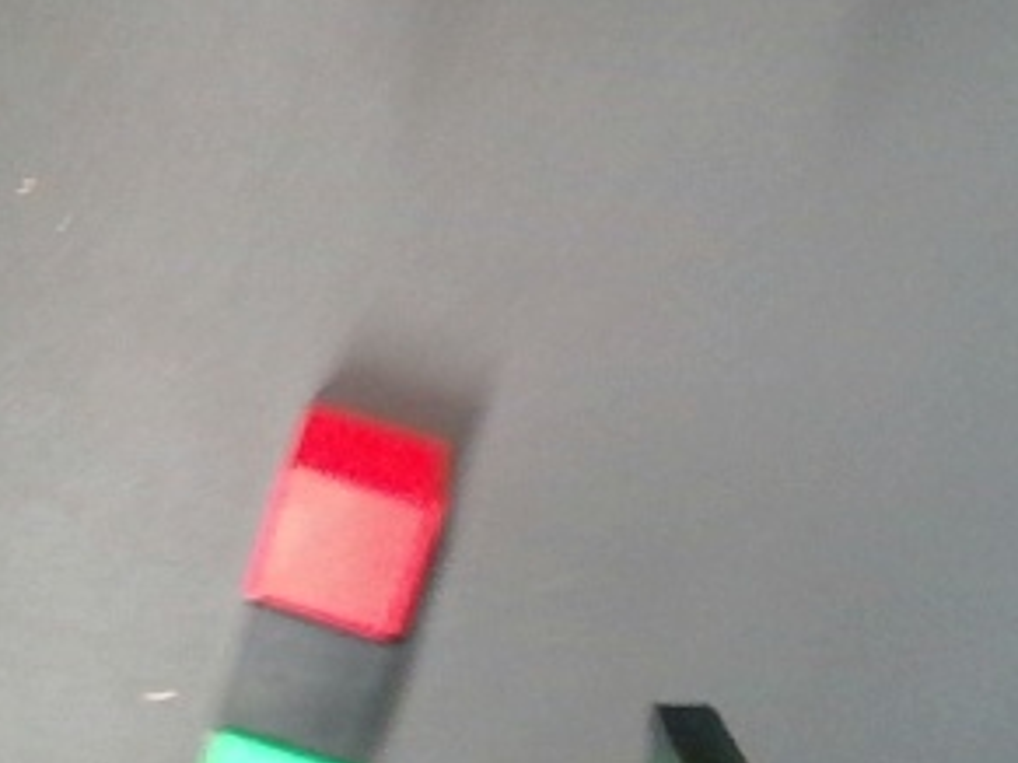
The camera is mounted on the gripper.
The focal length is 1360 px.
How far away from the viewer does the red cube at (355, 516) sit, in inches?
11.9 inches

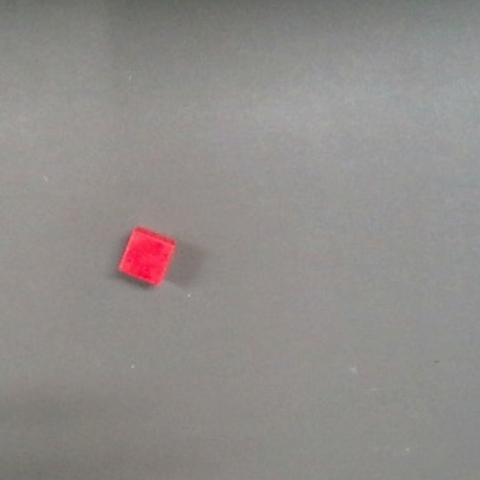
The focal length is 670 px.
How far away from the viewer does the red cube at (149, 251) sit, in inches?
21.7 inches

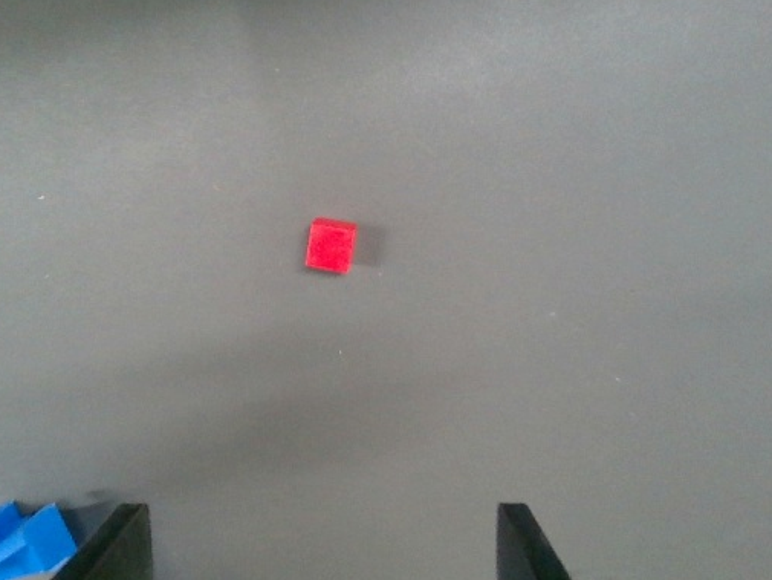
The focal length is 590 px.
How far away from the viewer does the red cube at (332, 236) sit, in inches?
18.8 inches

